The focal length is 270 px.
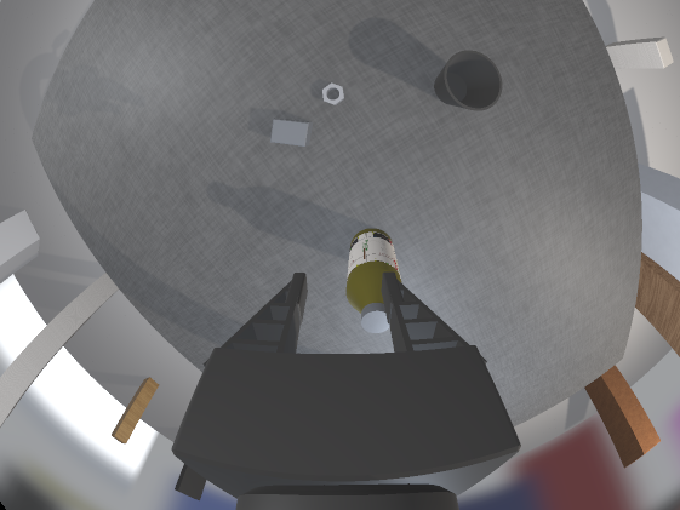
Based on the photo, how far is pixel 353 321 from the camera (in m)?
0.473

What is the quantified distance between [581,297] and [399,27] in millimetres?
628

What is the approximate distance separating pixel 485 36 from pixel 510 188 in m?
0.229

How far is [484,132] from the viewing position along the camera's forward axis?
0.306m

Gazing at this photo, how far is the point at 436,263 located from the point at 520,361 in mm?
394

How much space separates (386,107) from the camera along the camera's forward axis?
306 millimetres

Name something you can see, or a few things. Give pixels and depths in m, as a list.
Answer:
- block [291,132]: 0.301 m
- nut [331,87]: 0.288 m
- cup [469,81]: 0.263 m
- bottle [369,276]: 0.281 m

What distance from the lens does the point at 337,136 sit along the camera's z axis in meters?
0.329

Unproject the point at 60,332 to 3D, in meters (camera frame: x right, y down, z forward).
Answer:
(-1.441, 0.413, 0.791)

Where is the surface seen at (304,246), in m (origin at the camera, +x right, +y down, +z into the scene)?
(-0.054, -0.013, 0.409)

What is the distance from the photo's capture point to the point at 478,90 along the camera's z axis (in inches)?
9.97

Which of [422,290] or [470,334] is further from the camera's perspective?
[470,334]

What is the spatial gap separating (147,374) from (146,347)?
1.740ft

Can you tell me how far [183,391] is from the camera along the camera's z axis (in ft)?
6.221

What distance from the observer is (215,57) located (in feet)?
0.916

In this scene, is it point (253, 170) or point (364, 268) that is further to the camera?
point (253, 170)

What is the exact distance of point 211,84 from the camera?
0.299m
